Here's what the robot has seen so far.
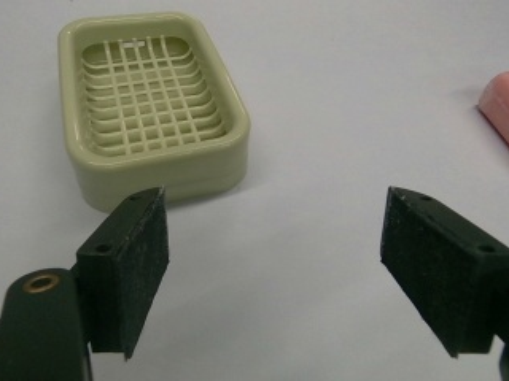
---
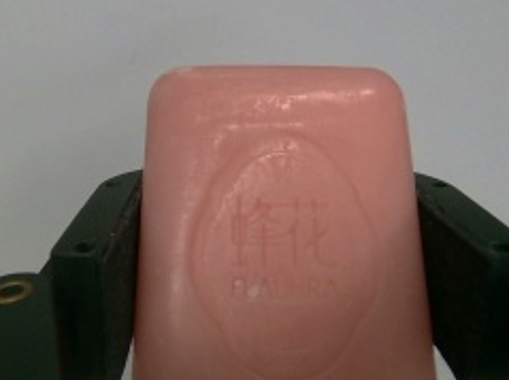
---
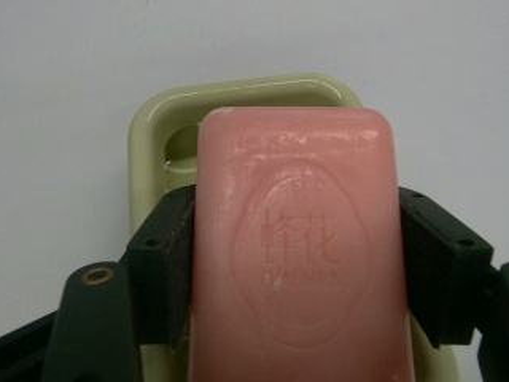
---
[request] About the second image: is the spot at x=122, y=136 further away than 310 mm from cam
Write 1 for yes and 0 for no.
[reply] 0
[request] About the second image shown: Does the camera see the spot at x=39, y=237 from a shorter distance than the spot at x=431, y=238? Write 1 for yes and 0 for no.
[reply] 0
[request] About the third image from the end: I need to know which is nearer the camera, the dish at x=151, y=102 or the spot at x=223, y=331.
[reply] the spot at x=223, y=331
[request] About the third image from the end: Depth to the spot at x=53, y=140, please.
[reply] 185 mm
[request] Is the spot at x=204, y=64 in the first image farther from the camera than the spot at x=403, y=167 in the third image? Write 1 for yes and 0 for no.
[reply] 1
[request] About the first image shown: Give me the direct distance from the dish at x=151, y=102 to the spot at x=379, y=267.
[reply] 146 mm
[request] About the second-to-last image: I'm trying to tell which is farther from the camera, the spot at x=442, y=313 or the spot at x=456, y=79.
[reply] the spot at x=456, y=79
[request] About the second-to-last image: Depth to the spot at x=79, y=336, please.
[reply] 69 mm
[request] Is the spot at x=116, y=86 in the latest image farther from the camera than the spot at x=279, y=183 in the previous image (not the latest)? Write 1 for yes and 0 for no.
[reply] 1
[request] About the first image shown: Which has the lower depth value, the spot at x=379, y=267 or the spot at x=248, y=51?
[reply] the spot at x=379, y=267
